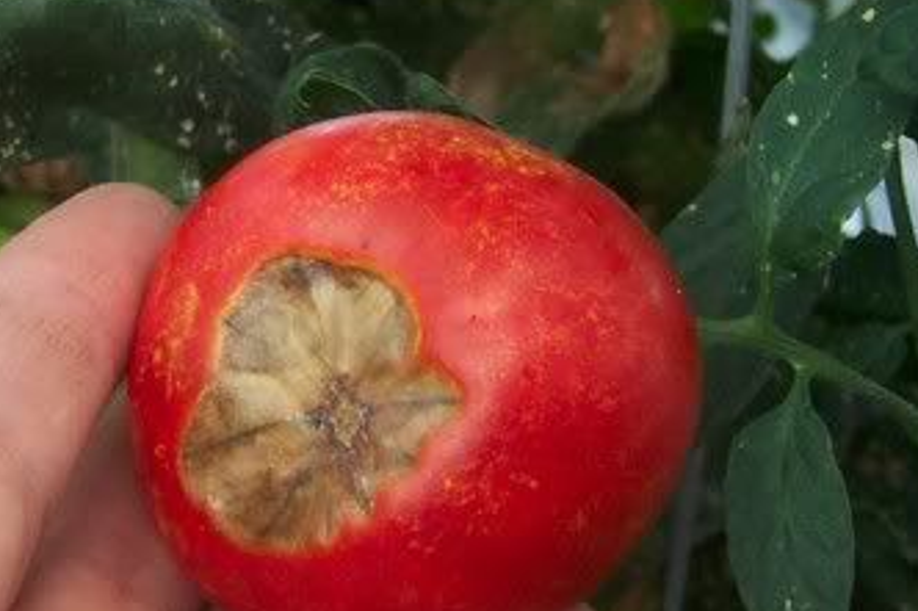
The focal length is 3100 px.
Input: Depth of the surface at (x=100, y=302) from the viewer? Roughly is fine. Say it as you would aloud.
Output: Three hundred eighty-nine millimetres.
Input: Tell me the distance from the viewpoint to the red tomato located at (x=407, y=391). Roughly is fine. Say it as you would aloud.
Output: Three hundred fifty-six millimetres.
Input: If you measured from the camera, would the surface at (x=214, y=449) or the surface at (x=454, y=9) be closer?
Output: The surface at (x=214, y=449).
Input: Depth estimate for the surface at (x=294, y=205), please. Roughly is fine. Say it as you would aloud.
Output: Three hundred fifty-eight millimetres.
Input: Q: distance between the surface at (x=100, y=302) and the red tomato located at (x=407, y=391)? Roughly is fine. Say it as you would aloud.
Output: Fifty millimetres.
